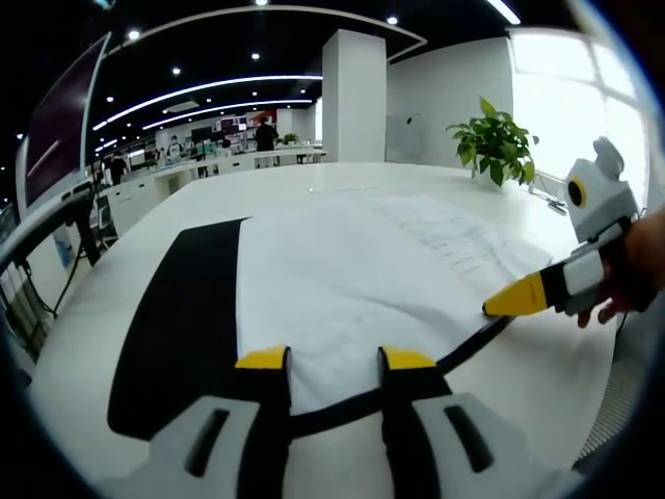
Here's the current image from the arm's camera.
> Could you figure out which of point (384, 256) and the potted plant @ (498, 146) is farther away? Return JSON.
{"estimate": "potted plant @ (498, 146)"}
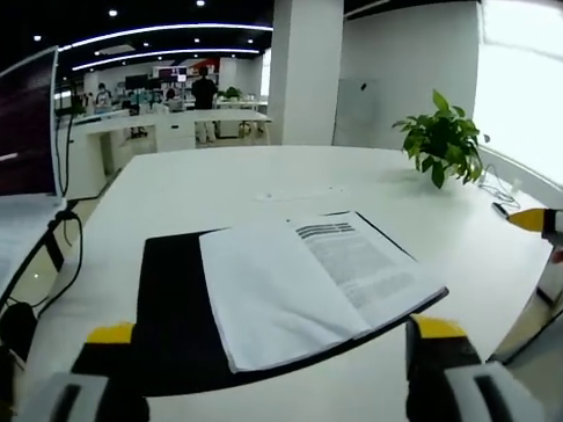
> Could you figure out which of point (311, 213) and the folder @ (174, 310) is farther away? Return JSON.
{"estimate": "point (311, 213)"}
